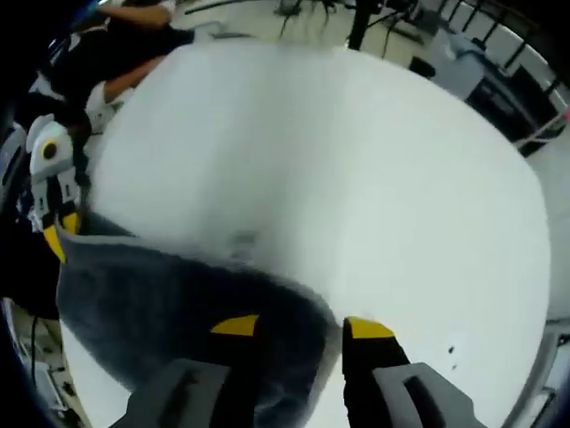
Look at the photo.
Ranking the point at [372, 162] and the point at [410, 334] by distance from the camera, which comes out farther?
The point at [372, 162].
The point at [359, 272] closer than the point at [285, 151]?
Yes.
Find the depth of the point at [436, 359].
5 in.
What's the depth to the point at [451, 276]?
6 in.
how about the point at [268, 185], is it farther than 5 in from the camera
Yes.
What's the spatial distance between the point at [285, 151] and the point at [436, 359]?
11 in.
